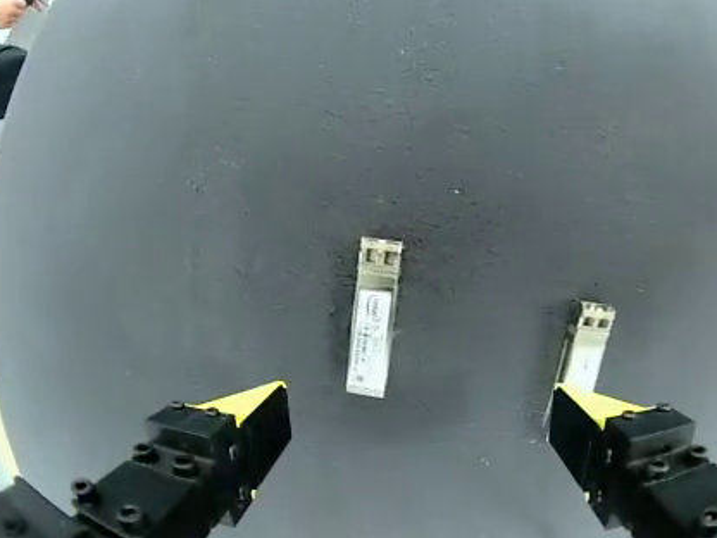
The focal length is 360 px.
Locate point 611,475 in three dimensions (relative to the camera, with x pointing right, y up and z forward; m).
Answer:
(0.058, -0.051, 0.061)

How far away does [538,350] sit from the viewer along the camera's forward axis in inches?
4.73

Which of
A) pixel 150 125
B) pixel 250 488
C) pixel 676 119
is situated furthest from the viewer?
pixel 150 125

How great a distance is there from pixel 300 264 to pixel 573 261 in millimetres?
102

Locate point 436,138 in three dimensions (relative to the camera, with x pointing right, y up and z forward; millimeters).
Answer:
(28, 48, 125)

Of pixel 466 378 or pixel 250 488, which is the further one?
pixel 466 378

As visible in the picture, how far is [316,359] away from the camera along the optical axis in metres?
0.136

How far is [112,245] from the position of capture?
0.156 metres

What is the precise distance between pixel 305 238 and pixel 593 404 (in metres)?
0.112

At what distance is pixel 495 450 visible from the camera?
0.124 m

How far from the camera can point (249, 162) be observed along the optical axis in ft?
0.456

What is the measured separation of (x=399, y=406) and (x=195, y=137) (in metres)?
0.142

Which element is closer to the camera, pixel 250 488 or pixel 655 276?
pixel 250 488

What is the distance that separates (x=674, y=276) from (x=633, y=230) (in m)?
0.030

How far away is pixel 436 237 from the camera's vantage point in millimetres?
126

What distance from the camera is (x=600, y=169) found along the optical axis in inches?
4.44

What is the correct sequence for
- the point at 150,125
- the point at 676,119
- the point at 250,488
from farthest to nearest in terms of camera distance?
the point at 150,125 > the point at 676,119 > the point at 250,488

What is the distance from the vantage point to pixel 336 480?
13.7cm

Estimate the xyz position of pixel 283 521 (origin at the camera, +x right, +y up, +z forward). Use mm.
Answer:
(-42, -122, 143)

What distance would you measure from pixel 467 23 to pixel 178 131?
136 millimetres

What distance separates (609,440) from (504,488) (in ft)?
0.257

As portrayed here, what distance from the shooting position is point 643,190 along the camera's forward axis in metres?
0.109

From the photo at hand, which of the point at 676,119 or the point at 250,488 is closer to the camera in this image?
the point at 250,488
